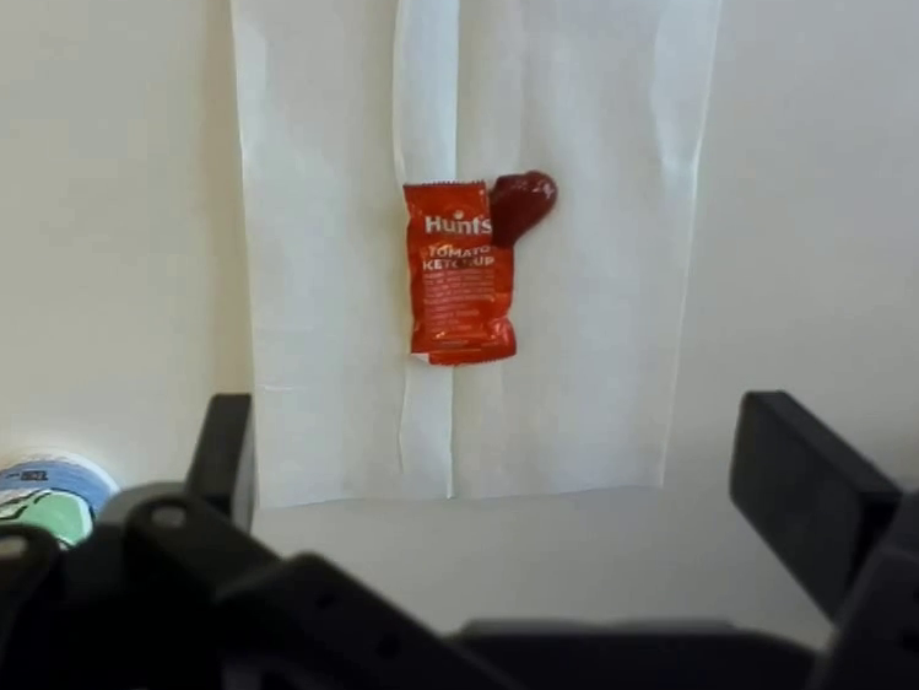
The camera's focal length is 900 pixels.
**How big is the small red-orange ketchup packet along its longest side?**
~6.7 cm

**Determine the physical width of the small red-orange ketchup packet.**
~3.6 cm

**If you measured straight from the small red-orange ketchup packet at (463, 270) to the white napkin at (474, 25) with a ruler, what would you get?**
~8.3 cm

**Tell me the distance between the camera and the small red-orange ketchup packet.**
~31.8 cm

